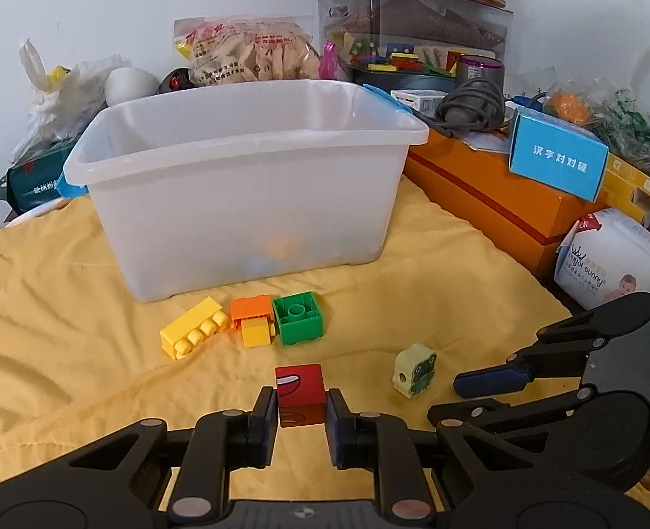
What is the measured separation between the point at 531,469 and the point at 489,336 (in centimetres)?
22.2

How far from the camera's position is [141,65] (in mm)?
575

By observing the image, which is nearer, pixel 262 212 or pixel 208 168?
pixel 208 168

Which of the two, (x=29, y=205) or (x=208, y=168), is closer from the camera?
(x=208, y=168)

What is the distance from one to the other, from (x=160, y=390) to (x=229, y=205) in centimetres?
13.7

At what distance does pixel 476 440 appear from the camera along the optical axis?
3.28 inches

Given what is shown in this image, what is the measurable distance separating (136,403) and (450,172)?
40.9 cm

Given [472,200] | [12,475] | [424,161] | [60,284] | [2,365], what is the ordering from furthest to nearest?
1. [424,161]
2. [472,200]
3. [60,284]
4. [2,365]
5. [12,475]

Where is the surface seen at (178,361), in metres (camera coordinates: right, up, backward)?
(-0.099, -0.064, -0.233)

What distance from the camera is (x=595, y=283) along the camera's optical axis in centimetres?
29.8

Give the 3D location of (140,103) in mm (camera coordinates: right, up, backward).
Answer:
(-181, 170, -321)

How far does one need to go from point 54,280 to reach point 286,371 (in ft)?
0.929

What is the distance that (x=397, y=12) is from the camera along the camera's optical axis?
1.640 ft

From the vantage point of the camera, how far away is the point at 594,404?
0.118 metres

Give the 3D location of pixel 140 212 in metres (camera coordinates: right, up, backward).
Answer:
(-0.128, 0.040, -0.238)

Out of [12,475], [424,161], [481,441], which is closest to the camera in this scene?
[481,441]

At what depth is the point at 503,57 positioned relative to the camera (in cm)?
56.8

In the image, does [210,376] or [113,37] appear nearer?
[210,376]

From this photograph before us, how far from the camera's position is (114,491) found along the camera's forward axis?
53mm

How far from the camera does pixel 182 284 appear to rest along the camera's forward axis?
0.293 m

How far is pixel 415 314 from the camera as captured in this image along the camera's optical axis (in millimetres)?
287

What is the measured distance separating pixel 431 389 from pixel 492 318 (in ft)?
0.315

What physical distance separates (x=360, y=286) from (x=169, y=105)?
26.2 cm
